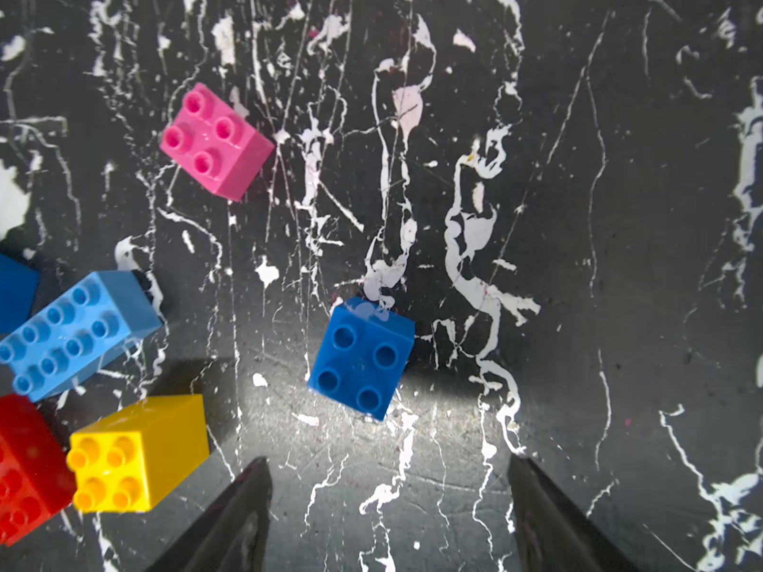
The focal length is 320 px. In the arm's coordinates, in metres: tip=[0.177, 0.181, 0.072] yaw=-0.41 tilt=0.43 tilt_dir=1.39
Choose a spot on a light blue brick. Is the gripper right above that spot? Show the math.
Light blue brick: pixel (103, 316)
Spot straight below the gripper: (409, 393)
Offset right in the image ≈ -0.137 m
Offset up in the image ≈ 0.036 m
Image right, in the arm's axes = (cos(yaw), sin(yaw)) = (cos(-0.41), sin(-0.41)) = (0.917, -0.399)
Image up, in the arm's axes = (-sin(yaw), cos(yaw)) = (0.399, 0.917)
Move = offset right · image right + offset up · image up = -0.137 · (0.917, -0.399) + 0.036 · (0.399, 0.917) = (-0.111, 0.088) m
Target = tip + move = (0.177, 0.181) + (-0.111, 0.088) = (0.066, 0.269) m
Length of the move = √((-0.111)² + 0.088²) = 0.142 m
Lined up (within 0.02 m)? 0.142 ≥ 0.02, so no
